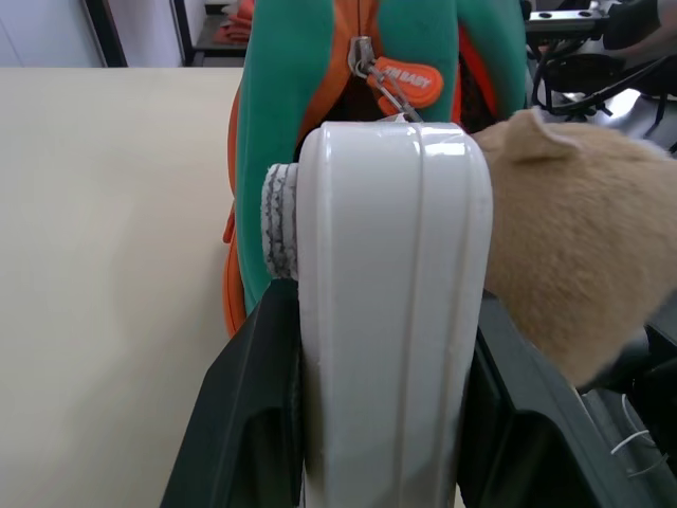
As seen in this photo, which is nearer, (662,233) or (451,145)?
(451,145)

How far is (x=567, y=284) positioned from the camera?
0.104m

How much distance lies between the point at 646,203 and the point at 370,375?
87 mm

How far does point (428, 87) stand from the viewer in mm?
133

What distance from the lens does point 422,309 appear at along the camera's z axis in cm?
6.0

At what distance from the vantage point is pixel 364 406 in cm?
6.2

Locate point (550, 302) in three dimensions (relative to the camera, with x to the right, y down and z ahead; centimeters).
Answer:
(5.4, 1.2, 10.5)

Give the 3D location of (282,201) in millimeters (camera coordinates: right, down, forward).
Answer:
(-9, -9, 70)

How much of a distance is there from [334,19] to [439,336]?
0.366ft

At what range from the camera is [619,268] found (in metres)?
0.101

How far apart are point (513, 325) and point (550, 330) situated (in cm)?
4.5

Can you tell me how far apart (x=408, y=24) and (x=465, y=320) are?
10.9cm

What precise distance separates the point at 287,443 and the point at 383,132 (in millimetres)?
47

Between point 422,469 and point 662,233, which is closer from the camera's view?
point 422,469

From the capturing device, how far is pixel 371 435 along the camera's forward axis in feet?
0.208

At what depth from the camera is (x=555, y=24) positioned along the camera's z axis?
0.800 ft

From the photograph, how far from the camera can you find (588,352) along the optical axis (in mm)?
107

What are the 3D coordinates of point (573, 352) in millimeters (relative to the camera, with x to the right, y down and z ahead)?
(61, 25, 106)

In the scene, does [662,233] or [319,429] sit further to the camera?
[662,233]

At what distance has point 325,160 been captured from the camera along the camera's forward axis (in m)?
0.060

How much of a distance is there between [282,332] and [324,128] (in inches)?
1.28
